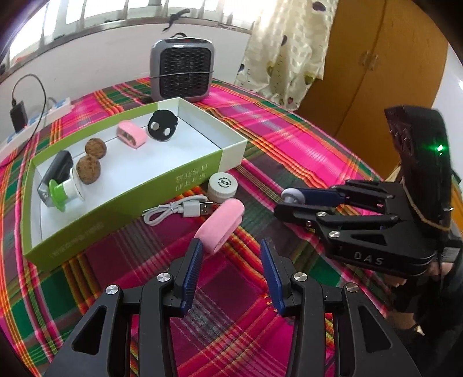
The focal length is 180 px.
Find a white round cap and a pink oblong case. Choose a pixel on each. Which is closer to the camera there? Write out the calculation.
White round cap: pixel (222, 187), depth: about 15.7 cm
Pink oblong case: pixel (132, 135), depth: about 17.9 cm
Compare the depths: 15.7 < 17.9
Closer: white round cap
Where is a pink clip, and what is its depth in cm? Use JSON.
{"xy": [222, 223], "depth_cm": 12.9}
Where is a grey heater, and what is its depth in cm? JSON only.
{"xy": [181, 63], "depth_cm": 23.0}
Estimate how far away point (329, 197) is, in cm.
15.8
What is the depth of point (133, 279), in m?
0.11
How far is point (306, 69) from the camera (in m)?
0.63
